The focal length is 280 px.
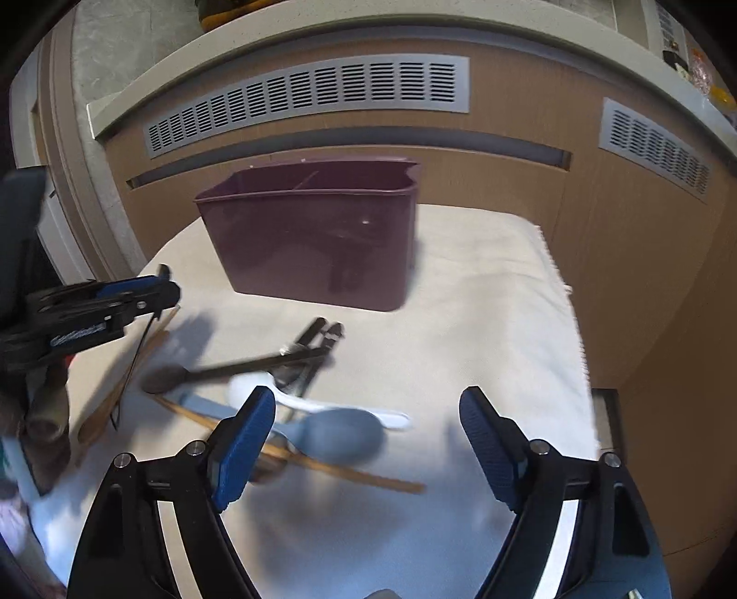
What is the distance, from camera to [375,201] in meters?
0.163

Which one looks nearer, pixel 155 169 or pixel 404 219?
pixel 404 219

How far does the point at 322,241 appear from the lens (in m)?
0.195

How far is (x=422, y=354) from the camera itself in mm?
198

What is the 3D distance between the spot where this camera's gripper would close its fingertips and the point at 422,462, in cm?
5.8

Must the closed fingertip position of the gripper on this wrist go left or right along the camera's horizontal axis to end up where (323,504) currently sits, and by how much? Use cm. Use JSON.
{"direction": "left", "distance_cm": 2.5}

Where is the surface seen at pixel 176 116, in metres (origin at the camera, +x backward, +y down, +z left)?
(-0.325, -0.346, 0.338)

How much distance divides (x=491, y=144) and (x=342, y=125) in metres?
0.201

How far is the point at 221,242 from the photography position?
0.720 ft

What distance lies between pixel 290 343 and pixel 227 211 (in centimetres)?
11.6

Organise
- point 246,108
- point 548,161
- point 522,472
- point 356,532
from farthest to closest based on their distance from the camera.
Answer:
point 246,108, point 548,161, point 356,532, point 522,472

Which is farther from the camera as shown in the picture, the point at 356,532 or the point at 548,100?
the point at 548,100

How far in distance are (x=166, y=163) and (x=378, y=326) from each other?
53.7 centimetres

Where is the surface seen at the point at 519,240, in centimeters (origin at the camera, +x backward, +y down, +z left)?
(-28.6, -8.3, -17.6)

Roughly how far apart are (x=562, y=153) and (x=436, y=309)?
29.5 centimetres

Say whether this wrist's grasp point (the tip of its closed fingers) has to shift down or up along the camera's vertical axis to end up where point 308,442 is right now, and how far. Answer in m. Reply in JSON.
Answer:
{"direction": "down", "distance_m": 0.041}

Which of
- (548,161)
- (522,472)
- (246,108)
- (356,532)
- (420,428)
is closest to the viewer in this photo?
(522,472)

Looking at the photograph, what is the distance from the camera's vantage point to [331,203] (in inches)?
6.74

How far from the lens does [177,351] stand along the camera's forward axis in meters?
0.213

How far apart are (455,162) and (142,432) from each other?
447 mm

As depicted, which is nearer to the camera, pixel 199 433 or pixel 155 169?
pixel 199 433

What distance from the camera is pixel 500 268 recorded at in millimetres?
253

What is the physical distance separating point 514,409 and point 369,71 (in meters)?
0.387

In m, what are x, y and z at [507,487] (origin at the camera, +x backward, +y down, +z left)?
(-0.065, 0.052, -0.041)

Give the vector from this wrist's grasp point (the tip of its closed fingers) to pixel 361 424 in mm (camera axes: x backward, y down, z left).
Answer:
(-33, 31, 4)

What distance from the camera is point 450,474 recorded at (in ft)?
0.442

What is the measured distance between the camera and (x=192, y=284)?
0.283 metres
